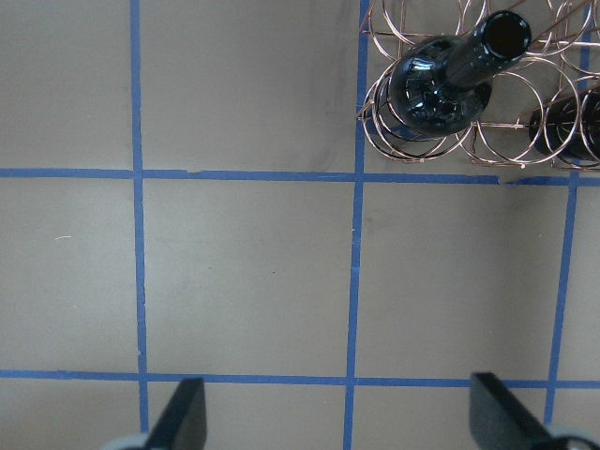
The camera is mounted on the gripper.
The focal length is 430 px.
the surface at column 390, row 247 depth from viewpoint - 0.49 metres
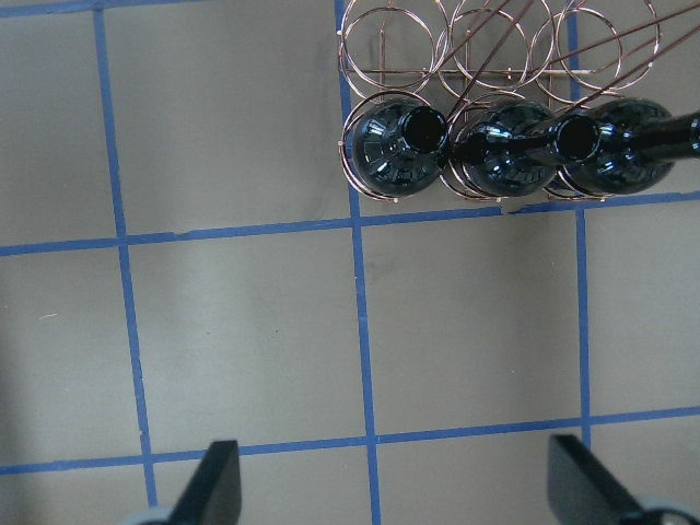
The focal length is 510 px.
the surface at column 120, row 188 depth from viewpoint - 0.52 metres
